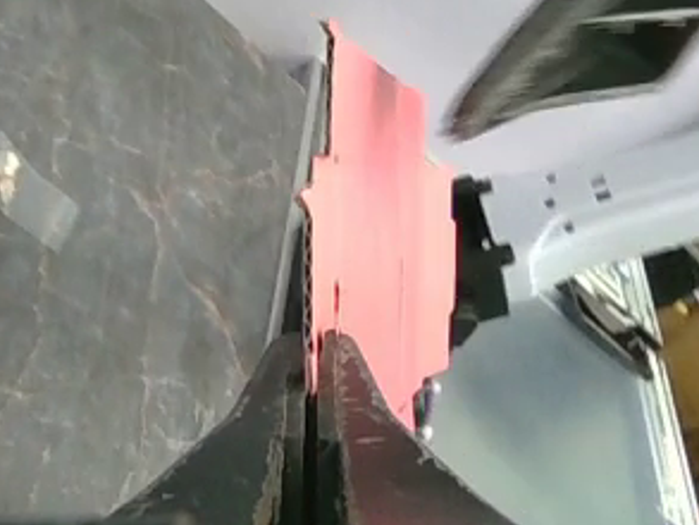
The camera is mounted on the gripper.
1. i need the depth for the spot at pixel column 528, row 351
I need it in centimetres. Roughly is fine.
Looks like 87 cm.
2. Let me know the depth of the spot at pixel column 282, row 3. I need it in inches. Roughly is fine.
It's roughly 31 in from the lens.
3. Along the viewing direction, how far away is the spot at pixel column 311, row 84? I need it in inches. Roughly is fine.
Close to 32 in.
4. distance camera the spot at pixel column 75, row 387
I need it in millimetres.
460 mm or so.
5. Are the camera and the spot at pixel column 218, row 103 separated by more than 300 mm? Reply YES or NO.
YES
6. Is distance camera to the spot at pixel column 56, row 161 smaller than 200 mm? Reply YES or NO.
NO
